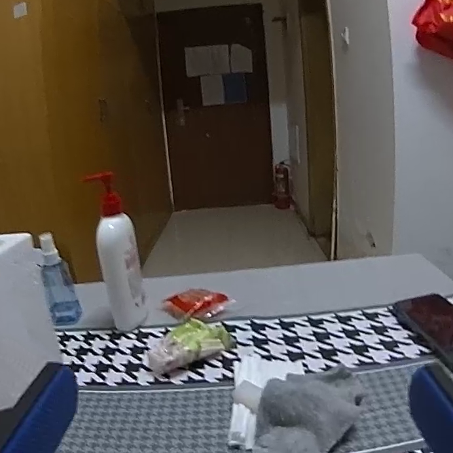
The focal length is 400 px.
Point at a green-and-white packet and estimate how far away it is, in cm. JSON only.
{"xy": [189, 342], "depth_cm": 41.7}
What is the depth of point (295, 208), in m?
3.71
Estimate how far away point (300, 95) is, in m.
2.94
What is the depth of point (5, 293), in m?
0.33
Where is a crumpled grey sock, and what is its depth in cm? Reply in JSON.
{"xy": [305, 423], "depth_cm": 29.8}
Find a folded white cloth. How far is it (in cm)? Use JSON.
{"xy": [249, 399], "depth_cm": 34.2}
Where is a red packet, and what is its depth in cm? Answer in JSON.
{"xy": [198, 301], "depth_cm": 51.4}
